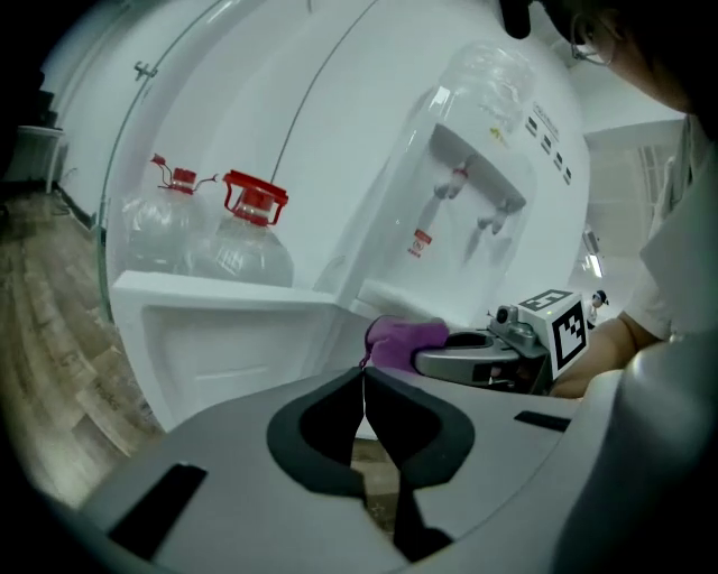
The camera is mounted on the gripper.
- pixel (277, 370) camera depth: 0.31 meters
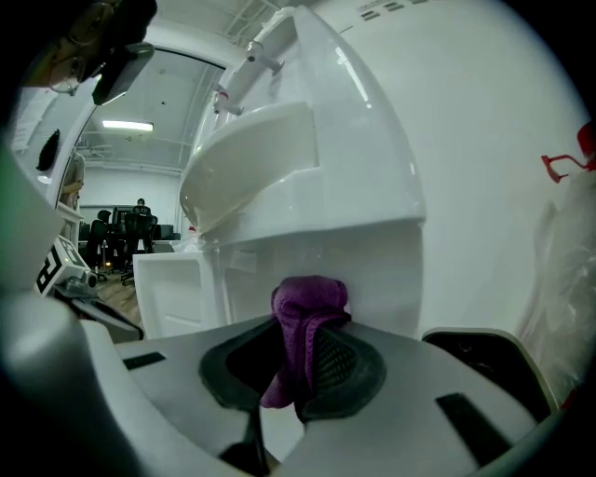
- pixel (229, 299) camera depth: 0.23 meters
